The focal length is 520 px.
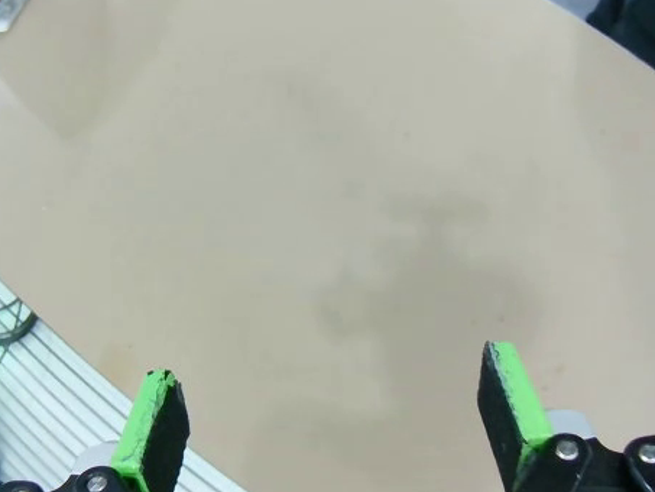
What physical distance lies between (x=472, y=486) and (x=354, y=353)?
0.619 ft

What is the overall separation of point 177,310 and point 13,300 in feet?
1.157

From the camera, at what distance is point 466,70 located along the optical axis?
0.502m

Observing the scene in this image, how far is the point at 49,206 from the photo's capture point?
1.807 feet

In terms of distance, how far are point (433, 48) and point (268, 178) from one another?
0.216 m

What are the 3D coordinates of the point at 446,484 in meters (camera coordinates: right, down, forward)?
(0.125, 0.241, 0.493)

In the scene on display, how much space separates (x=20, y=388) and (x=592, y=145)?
83.6cm

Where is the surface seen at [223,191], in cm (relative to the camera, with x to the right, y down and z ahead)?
(-10.6, -5.5, 52.8)

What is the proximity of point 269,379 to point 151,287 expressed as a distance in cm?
15.8

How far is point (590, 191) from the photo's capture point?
0.484 m

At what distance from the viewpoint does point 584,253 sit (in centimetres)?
48.4

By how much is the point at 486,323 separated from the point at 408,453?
5.93 inches

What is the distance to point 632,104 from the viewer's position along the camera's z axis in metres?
0.479

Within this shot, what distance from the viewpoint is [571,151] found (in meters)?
0.488

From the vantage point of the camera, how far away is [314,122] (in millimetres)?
519

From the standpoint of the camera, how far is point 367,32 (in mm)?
515

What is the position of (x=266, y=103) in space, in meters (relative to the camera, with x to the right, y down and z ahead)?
(-0.061, -0.146, 0.525)

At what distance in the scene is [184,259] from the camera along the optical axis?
530mm
